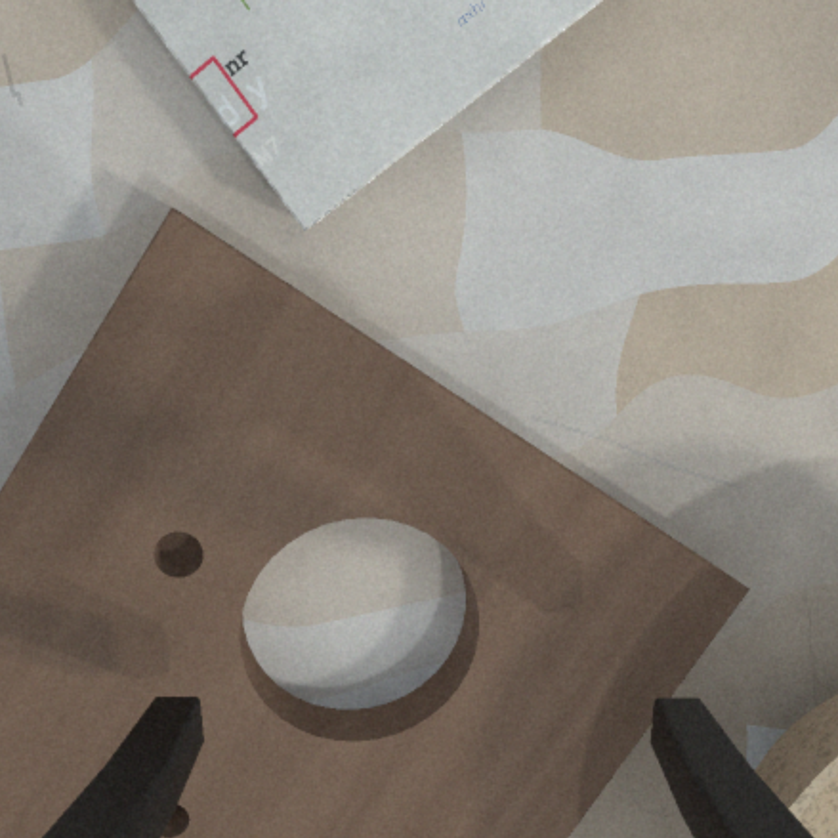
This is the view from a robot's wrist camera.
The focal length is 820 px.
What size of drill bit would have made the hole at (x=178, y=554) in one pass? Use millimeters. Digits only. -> 9
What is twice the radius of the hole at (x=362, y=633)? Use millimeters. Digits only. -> 45
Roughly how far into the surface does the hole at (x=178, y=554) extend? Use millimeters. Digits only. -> 6
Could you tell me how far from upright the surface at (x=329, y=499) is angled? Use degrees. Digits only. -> 90
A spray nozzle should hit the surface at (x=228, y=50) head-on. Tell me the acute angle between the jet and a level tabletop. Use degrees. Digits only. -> 79
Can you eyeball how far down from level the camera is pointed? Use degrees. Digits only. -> 76
